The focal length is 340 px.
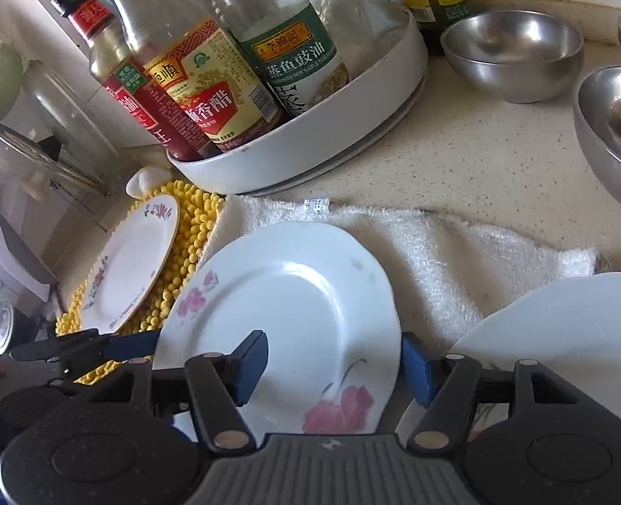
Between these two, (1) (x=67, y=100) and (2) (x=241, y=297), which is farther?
(1) (x=67, y=100)

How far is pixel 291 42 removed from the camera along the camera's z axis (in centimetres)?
20.5

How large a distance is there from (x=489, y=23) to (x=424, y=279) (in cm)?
23.2

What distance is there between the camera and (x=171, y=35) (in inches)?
7.11

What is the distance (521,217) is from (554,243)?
2.5 centimetres

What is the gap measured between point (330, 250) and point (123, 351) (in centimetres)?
16.6

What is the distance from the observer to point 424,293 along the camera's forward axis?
6.26 inches

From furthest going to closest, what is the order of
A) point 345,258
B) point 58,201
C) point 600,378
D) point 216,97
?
1. point 58,201
2. point 216,97
3. point 345,258
4. point 600,378

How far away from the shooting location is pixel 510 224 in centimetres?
16.8

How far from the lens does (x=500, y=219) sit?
0.173m

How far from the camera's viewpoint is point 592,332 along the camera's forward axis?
10.0cm

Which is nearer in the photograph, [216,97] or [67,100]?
[216,97]

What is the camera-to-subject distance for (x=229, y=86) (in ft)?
0.713

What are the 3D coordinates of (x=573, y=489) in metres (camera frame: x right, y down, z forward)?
(0.042, 0.039, 0.032)

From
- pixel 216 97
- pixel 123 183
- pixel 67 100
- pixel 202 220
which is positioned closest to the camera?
pixel 216 97

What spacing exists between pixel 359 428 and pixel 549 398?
0.074 meters

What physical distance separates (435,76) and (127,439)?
34.3 cm

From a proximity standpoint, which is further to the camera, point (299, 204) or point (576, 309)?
point (299, 204)

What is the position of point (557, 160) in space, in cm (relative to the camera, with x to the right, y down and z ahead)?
(15.7, -6.0, 17.0)

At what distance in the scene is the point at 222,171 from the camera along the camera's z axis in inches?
10.41

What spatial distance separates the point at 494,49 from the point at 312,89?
0.513 feet

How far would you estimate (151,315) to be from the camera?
10.21 inches

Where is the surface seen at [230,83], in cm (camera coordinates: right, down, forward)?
(-5.8, -11.9, 21.7)
